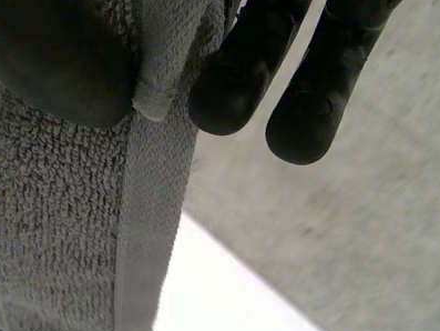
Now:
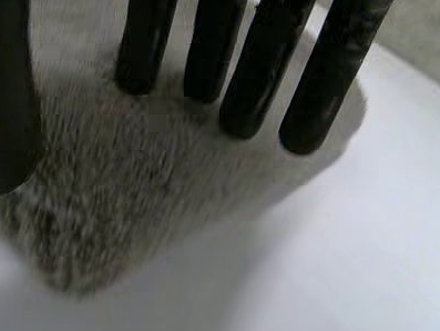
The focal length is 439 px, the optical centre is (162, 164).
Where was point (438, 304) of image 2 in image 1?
out of view
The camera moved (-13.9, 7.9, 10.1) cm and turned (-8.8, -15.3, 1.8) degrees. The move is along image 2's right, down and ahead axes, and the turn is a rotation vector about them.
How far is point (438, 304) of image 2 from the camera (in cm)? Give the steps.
In image 1: out of view, so can't triangulate
Estimated depth ≈ 20.3 cm
